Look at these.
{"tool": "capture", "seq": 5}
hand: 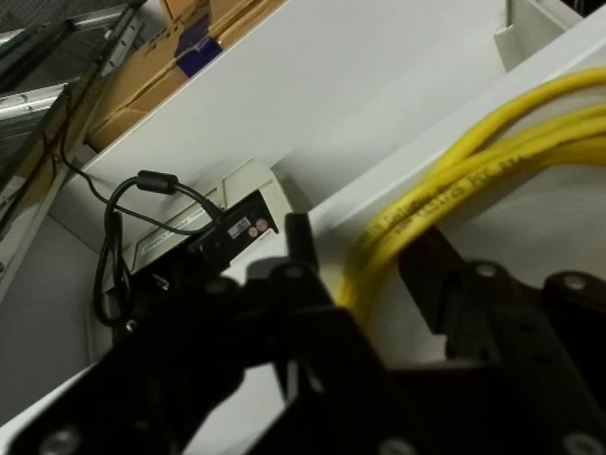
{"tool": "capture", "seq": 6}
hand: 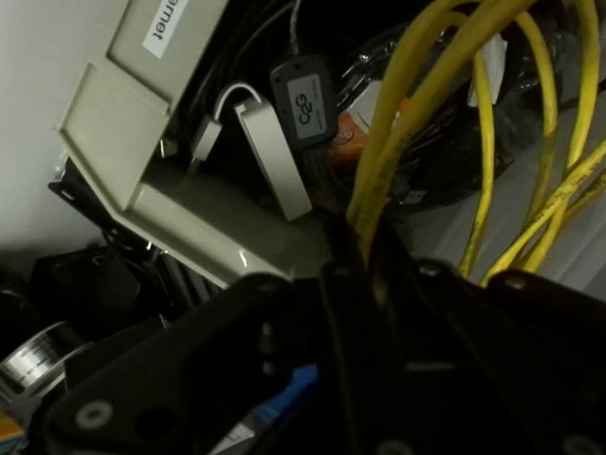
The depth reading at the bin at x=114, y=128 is 24.7 centimetres.
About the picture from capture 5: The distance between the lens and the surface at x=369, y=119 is 50.5 centimetres.
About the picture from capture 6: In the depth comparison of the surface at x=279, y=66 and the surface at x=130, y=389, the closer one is the surface at x=130, y=389.
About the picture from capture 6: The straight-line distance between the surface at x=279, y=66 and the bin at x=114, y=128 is 9.3 centimetres.
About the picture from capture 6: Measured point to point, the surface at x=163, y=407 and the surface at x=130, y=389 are 0.7 centimetres apart.
